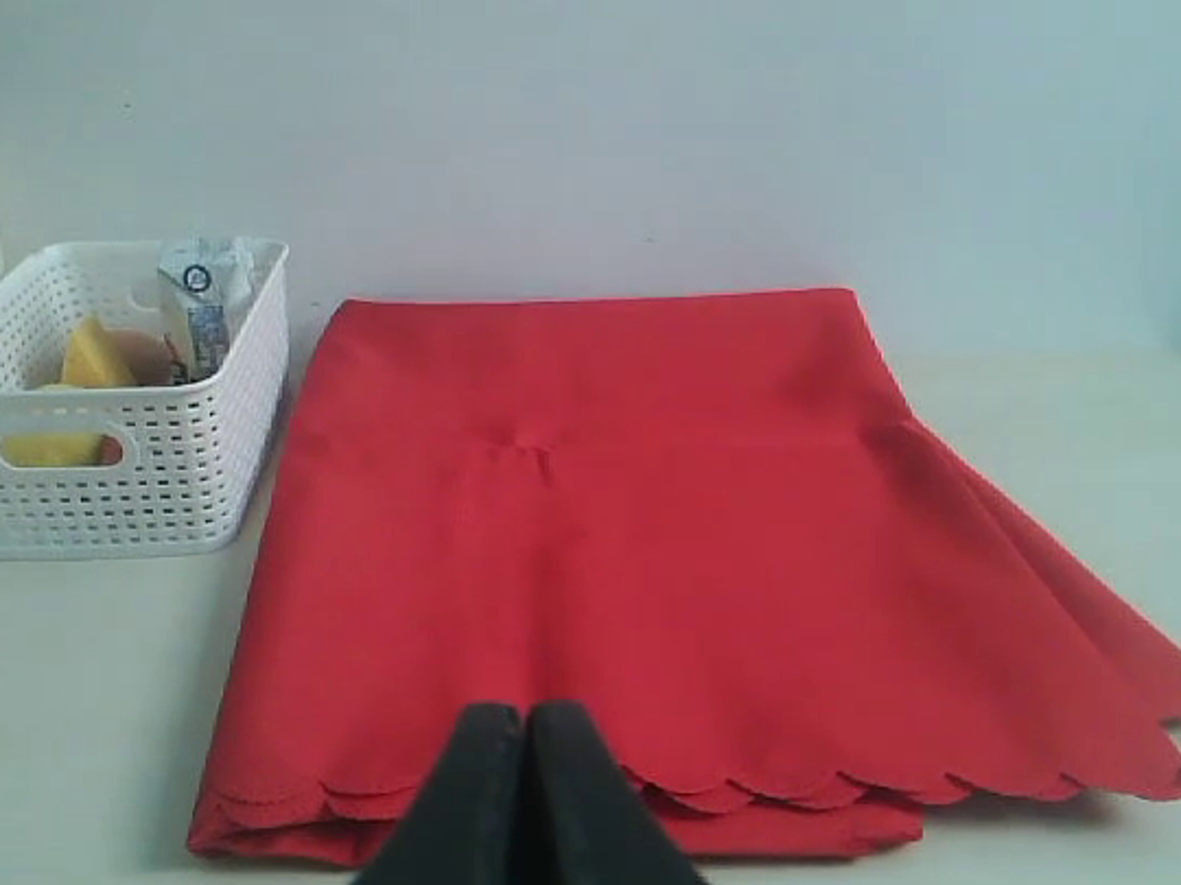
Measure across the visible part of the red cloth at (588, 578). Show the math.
Real size ≈ 34.7 cm
Opposite edges: (251, 586), (1086, 568)
Apparent size = √((1086 - 251)² + (586 - 568)²) = 835 px
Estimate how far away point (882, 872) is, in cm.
34.1
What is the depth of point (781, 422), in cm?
58.8
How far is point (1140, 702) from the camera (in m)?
0.389
